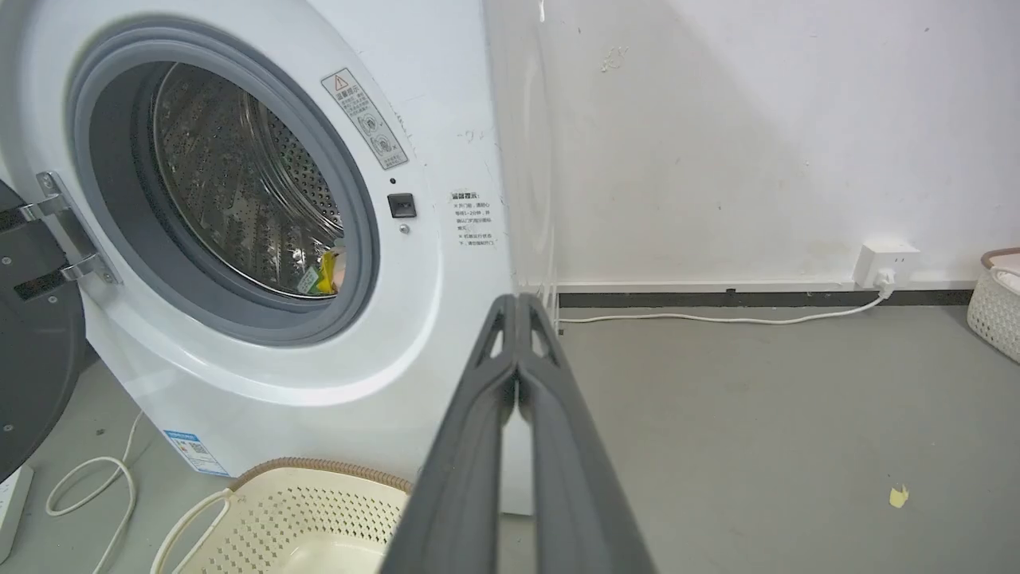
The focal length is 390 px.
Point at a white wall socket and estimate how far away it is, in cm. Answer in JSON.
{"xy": [890, 256], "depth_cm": 74.4}
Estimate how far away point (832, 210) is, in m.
0.760
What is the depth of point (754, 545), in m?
0.529
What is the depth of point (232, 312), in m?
0.499
